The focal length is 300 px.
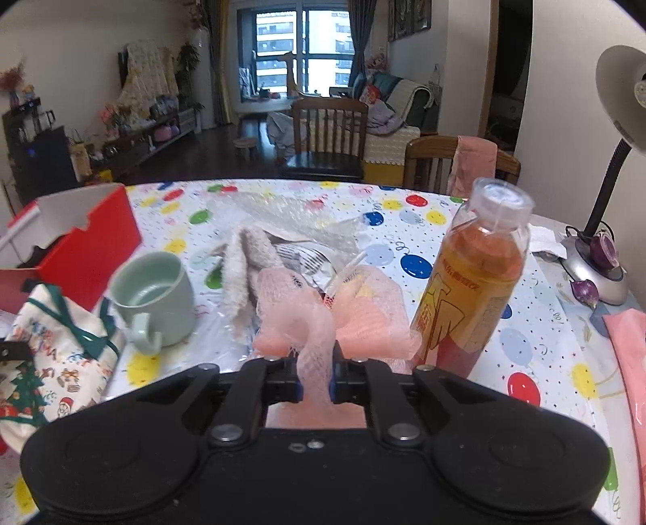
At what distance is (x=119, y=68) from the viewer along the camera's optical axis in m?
2.173

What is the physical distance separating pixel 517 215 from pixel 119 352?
0.377 metres

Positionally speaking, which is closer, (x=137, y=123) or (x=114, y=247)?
(x=114, y=247)

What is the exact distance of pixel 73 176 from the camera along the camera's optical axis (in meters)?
1.722

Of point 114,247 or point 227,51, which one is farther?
point 227,51

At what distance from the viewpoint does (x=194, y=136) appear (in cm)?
372.7

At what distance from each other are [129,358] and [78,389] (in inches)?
2.84

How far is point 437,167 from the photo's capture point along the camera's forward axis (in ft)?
3.061

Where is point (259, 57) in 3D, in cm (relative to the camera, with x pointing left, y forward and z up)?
(91.7, 384.4, 349.6)

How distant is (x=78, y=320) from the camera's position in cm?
25.5

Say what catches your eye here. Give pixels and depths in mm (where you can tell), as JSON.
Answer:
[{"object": "orange bottle", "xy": [472, 283], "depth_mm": 175}, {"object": "pink mesh bath puff", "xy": [363, 319]}, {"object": "desk lamp", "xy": [614, 170]}]

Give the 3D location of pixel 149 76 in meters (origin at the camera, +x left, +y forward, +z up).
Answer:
(2.004, 2.606, 2.401)

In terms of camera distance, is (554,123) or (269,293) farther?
(554,123)

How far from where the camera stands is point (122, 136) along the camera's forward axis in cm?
242.5

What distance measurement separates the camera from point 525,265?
387 millimetres

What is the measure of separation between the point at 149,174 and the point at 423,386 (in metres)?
3.331

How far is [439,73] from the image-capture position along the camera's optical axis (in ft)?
5.059

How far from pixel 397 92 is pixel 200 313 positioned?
2.287m
